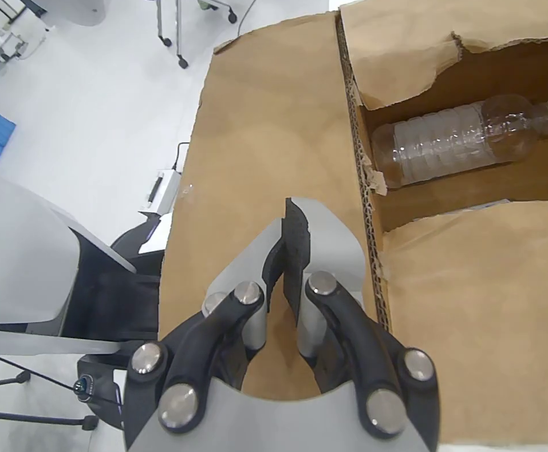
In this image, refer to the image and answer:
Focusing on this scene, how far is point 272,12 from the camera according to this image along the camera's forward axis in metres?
1.671

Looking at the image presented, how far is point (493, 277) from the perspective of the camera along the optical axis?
0.388ft

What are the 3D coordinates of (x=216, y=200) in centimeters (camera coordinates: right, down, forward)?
(-3.7, -1.6, 17.3)

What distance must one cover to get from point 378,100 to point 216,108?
0.119m

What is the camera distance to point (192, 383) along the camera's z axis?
0.203 ft

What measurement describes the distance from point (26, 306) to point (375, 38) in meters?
0.508

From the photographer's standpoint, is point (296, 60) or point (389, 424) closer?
point (389, 424)

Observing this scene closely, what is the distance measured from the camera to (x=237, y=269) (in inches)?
3.86

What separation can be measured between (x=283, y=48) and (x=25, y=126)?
10.951ft

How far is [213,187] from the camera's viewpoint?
17.8 centimetres

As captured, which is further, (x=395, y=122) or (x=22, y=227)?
(x=22, y=227)

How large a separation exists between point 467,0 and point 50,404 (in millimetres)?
1783

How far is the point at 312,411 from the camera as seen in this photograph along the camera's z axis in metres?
0.058

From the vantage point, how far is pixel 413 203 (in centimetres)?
28.7

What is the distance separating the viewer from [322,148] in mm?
161

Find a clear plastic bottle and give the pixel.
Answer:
[465, 137]

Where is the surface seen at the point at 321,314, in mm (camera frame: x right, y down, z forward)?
(13, 26, 80)

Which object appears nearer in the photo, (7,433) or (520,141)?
(520,141)
